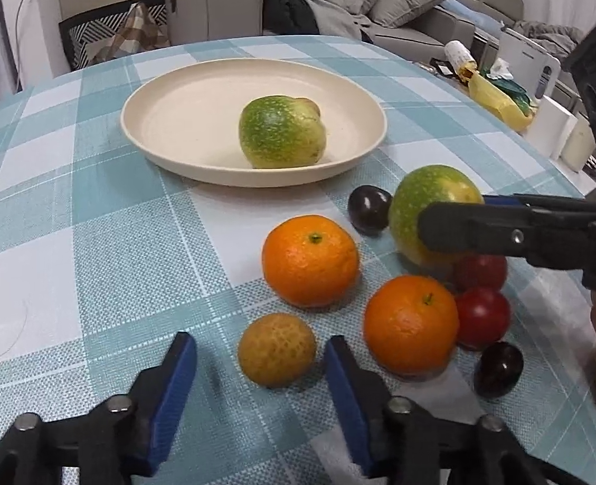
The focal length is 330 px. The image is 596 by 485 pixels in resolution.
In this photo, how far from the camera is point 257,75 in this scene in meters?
0.351

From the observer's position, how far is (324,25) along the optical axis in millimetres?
1110

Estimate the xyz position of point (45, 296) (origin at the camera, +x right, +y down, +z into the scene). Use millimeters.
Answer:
(-152, 32, 150)

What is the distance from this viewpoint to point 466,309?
152 millimetres

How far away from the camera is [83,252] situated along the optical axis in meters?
0.177

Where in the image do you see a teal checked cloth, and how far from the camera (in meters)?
(56,221), 0.190 meters

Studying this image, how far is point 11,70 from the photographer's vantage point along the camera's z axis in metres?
0.788

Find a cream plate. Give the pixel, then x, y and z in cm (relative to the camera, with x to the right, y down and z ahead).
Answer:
[162,101], at (-13.6, -14.9, 29.2)

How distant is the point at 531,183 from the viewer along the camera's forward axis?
32.5 centimetres

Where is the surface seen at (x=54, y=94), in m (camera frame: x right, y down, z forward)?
(-0.348, -0.226, 0.339)

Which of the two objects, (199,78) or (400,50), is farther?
(400,50)

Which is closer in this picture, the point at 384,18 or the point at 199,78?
the point at 199,78

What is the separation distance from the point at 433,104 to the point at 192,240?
0.402 m

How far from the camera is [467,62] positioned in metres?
0.791

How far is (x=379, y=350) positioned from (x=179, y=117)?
27.0cm

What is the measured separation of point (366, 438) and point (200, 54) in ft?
1.821

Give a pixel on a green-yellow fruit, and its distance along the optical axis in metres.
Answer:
(279,132), 0.201 metres

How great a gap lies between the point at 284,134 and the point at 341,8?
55.16 inches

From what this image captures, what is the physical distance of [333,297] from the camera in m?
0.159

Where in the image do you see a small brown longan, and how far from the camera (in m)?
[276, 348], 0.124 m

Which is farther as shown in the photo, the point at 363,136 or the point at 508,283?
the point at 363,136
